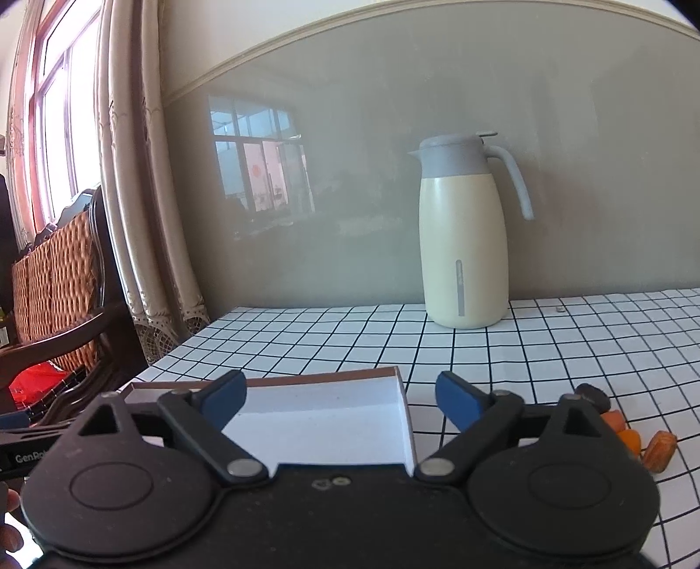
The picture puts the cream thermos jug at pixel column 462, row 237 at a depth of forty centimetres.
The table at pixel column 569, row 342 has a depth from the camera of thirty-five centimetres.
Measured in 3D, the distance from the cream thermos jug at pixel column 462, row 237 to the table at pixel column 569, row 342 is twenty centimetres.
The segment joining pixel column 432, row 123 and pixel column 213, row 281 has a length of fifty-eight centimetres.
